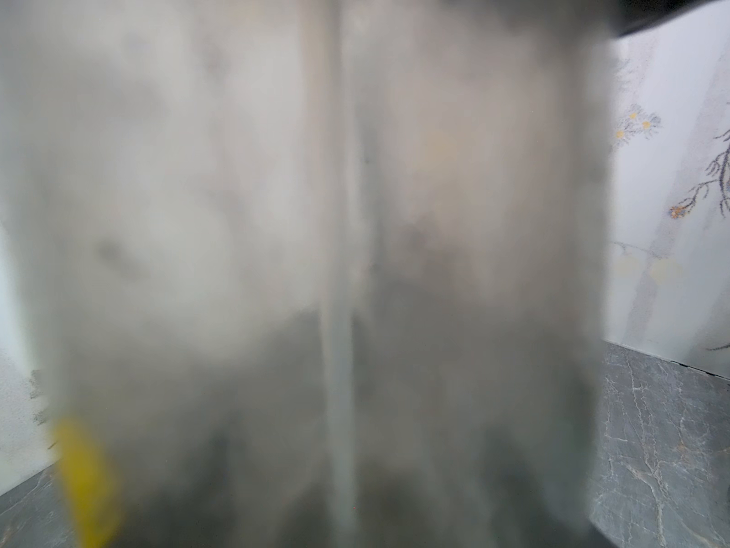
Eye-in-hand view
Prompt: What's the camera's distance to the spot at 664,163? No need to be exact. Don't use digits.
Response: Forty-six centimetres.

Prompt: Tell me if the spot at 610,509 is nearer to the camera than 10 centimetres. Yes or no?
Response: No.

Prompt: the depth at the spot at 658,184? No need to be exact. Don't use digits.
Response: Forty-seven centimetres.

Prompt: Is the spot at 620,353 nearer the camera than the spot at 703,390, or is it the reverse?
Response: The spot at 703,390.

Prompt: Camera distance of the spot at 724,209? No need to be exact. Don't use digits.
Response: Forty-four centimetres.

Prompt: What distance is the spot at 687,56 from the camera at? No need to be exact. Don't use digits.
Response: Forty-one centimetres.

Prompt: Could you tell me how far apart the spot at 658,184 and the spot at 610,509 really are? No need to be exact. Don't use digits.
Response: Forty-three centimetres.

